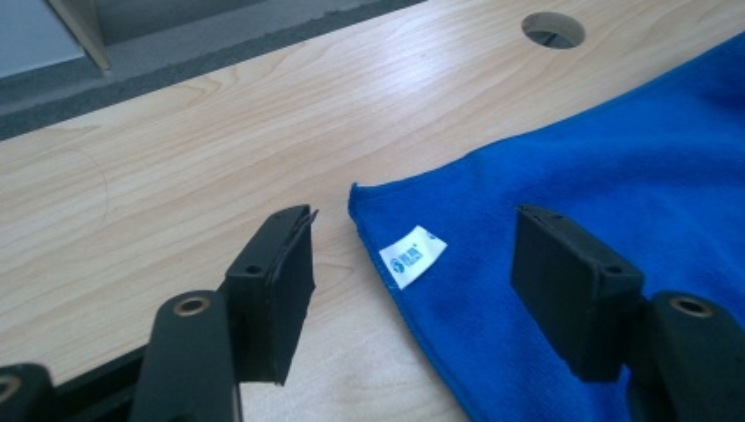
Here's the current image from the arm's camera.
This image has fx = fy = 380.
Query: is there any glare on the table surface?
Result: Yes, there's a soft bright patch of reflected light on the wood near the top of the photo.
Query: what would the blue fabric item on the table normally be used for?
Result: It looks like a towel or cleaning cloth, normally used for drying or wiping things.
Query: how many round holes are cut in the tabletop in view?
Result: There's one round hole visible in the tabletop.
Query: need width of the label at (x=413, y=255)
I need it in centimeters. No need to be exact.
Result: My estimate is 2 centimetres.
Query: Compute the depth of the label at (x=413, y=255) in camera coordinates. I need it in centimeters. No need to be exact.
Result: Looks like 19 centimetres.
